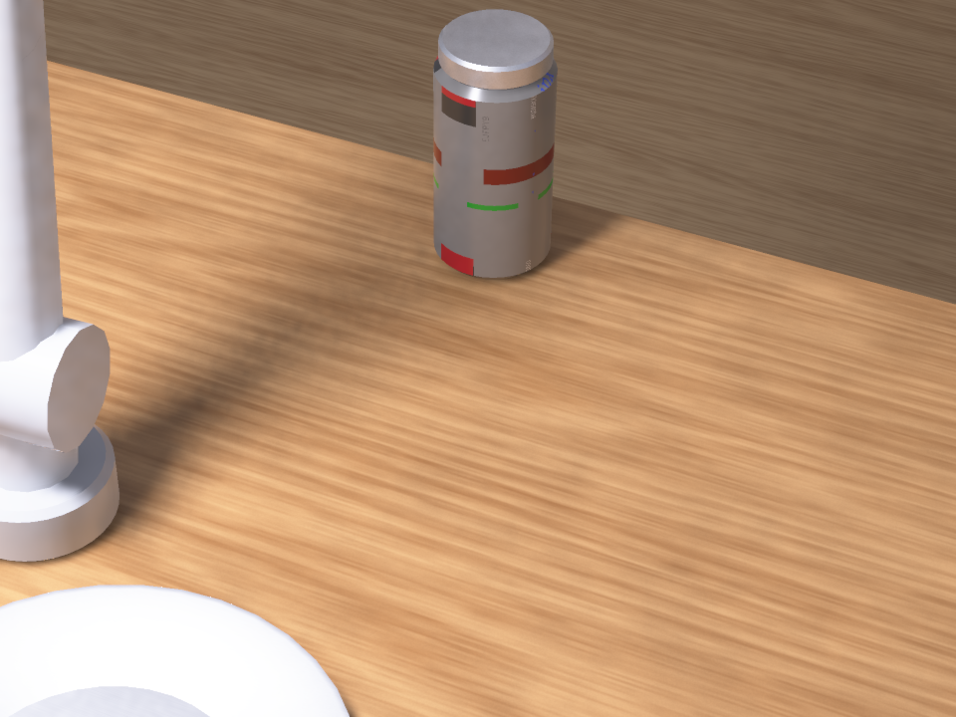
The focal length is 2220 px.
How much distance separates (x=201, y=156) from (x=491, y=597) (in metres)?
0.418

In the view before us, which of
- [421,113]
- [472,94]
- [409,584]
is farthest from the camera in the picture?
[421,113]

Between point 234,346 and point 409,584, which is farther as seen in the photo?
point 234,346

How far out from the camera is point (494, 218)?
1257 mm

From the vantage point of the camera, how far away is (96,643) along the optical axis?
1056 millimetres

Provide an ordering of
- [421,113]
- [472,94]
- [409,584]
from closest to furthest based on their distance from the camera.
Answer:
[409,584] < [472,94] < [421,113]

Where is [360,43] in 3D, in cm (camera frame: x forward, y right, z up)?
(275.2, -14.5, 39.1)

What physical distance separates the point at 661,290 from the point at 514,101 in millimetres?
155

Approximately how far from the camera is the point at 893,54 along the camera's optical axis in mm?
2747

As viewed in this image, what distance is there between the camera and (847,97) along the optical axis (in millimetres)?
2672

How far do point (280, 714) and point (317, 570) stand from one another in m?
0.106

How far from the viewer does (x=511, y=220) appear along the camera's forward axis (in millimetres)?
1260

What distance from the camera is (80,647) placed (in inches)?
41.50

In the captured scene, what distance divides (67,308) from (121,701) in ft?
1.004

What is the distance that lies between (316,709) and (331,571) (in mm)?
107

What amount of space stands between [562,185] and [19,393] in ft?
5.002

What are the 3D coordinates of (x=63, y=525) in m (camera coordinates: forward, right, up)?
(1.099, -0.206, -0.083)

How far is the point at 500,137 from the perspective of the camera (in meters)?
1.222

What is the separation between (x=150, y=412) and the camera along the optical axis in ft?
3.937

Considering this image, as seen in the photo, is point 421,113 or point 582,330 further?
point 421,113

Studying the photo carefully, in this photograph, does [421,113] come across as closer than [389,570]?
No

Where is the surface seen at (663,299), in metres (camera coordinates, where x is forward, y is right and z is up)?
(1.281, 0.107, 0.034)

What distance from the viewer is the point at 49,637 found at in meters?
1.055
